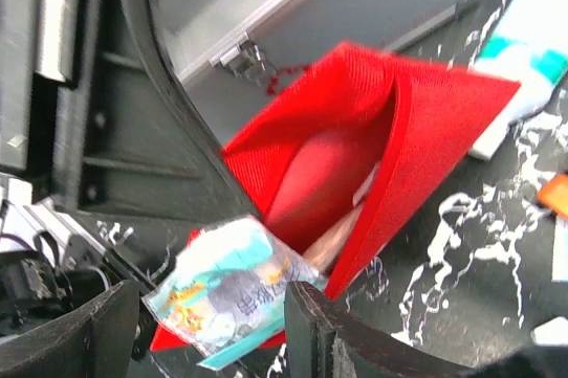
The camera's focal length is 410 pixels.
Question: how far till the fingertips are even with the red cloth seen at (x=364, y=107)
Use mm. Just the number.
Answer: 46

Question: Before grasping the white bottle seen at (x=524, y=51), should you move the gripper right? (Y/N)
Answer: Y

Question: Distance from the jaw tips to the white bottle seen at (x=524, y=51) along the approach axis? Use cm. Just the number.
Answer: 13

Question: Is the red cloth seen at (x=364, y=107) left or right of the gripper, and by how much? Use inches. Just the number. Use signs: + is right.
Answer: 2

